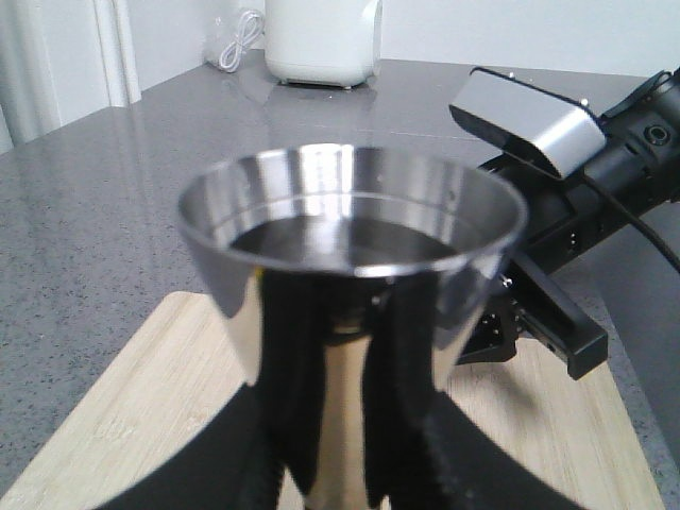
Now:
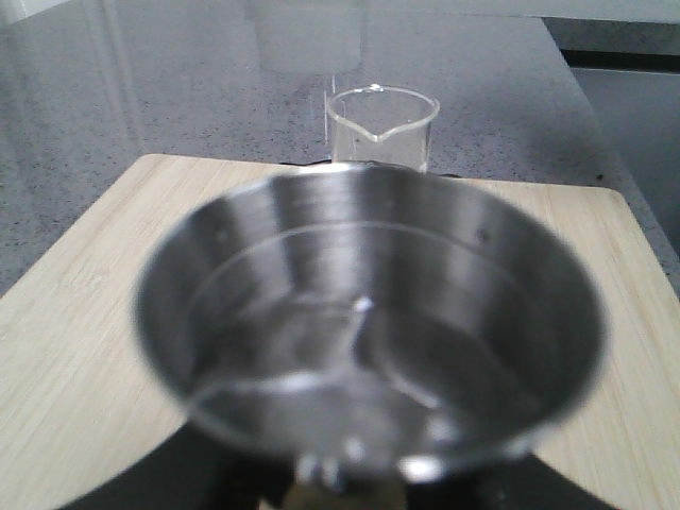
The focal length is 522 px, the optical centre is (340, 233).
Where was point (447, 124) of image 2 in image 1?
hidden
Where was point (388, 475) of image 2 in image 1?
on the gripper
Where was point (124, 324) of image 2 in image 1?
hidden
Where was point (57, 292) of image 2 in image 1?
[93, 445]
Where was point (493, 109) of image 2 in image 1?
hidden
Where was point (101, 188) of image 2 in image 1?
[129, 321]
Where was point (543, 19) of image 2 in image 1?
hidden
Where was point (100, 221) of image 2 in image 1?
[131, 366]
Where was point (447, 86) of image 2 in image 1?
hidden
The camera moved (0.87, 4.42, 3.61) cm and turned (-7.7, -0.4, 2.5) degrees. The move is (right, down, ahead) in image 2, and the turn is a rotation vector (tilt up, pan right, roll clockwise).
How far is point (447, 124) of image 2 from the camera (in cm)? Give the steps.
Match in image 1: hidden, so can't triangulate
Depth ~ 40.4 cm
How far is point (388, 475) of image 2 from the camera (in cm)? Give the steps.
Match in image 1: it moves with the camera, so can't triangulate
Depth ~ 5.9 cm
